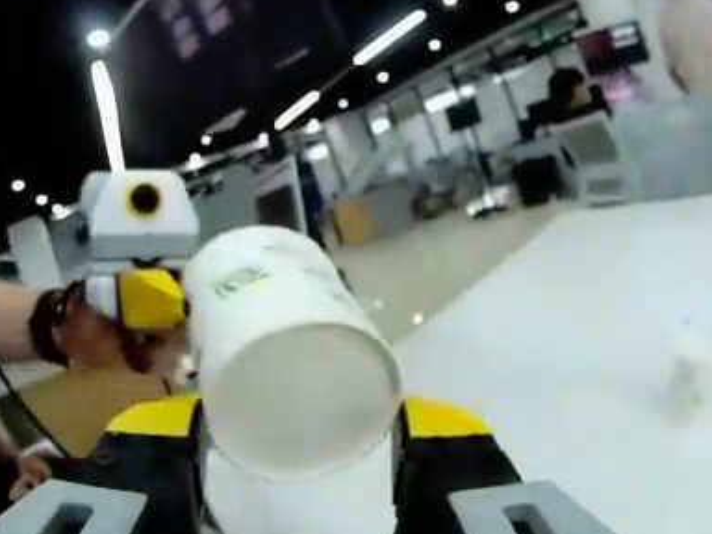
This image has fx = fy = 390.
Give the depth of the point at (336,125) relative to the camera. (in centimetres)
Somewhere near 579.2 centimetres.
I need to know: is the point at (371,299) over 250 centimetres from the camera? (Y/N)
Y.
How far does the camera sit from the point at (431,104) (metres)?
5.221 metres.
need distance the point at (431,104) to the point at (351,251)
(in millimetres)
Estimated: 2414 millimetres.
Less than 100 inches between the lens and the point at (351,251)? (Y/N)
N.
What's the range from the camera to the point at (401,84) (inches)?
Estimated at 211.1 inches.
